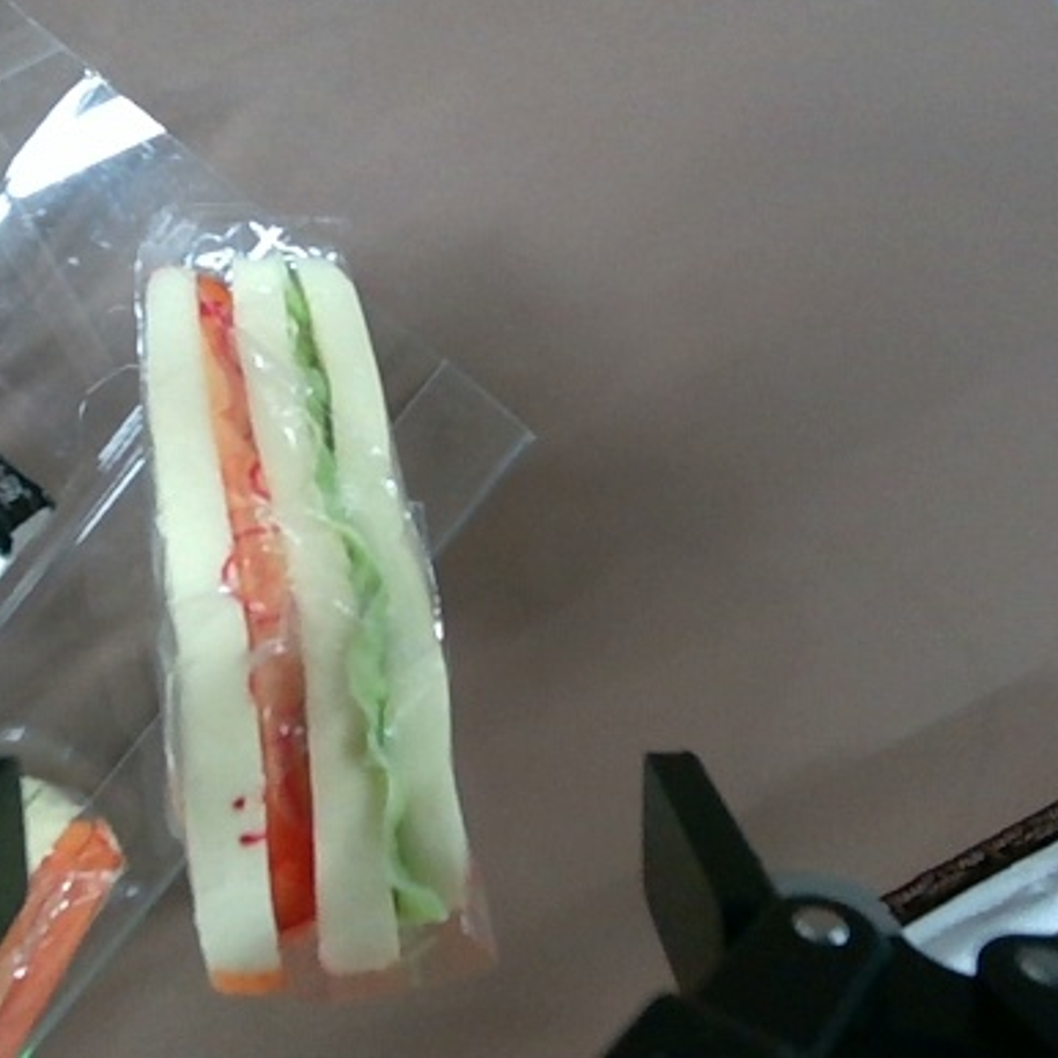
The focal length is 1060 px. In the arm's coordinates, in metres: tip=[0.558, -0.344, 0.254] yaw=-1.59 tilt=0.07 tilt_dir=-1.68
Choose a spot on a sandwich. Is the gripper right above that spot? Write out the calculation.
Sandwich: at (308, 727)
Where the gripper would land: (343, 673)
Gap right in the image ≈ -0.007 m
Gap up in the image ≈ -0.007 m
Image right, in the arm's axes = (cos(yaw), sin(yaw)) = (cos(-1.59), sin(-1.59)) = (-0.019, -1.000)
Image up, in the arm's axes = (-sin(yaw), cos(yaw)) = (1.000, -0.019)
Move = gap right × image right + gap up × image up = -0.007 × (-0.019, -1.000) + (-0.007) × (1.000, -0.019) = (-0.007, 0.007) m
New position = tip + move = (0.558, -0.344) + (-0.007, 0.007) = (0.551, -0.337) m
Distance to move = √((-0.007)² + 0.007²) = 0.010 m
Lined up (within 0.02 m)? 0.010 < 0.02, so yes
